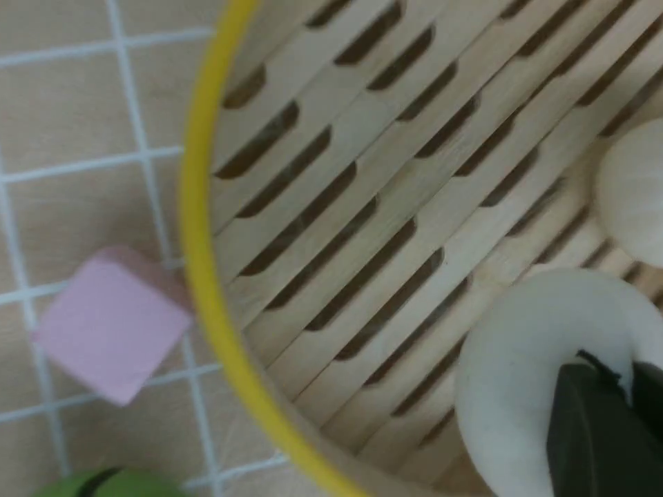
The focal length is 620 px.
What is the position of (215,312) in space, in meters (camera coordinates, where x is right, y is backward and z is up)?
(-0.031, -0.167, -0.017)

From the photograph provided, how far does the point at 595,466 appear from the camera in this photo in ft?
0.276

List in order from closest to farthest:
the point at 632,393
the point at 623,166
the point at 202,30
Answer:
the point at 632,393
the point at 623,166
the point at 202,30

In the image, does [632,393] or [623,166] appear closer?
[632,393]

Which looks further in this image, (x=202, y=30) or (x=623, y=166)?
(x=202, y=30)

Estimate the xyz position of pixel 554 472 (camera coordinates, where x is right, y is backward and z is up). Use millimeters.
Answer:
(40, -111, -41)

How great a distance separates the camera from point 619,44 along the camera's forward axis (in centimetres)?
22.4

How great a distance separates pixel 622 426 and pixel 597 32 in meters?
0.184

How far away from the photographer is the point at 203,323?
6.61 inches

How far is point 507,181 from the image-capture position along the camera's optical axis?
0.225 m

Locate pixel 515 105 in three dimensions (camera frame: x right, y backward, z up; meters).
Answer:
(0.066, -0.221, 0.051)

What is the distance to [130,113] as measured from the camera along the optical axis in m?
0.228

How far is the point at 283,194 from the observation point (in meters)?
0.212

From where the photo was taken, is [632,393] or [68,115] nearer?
[632,393]

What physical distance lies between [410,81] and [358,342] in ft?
0.306

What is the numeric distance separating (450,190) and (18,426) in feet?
0.559

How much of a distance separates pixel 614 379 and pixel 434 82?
0.459ft

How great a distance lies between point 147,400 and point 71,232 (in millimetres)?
65

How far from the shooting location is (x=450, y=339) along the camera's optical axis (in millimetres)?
221

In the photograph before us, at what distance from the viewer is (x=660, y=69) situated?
22.7 cm

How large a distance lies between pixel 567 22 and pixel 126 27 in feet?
0.516

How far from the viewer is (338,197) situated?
0.215m

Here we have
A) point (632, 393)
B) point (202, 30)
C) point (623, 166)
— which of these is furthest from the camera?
point (202, 30)
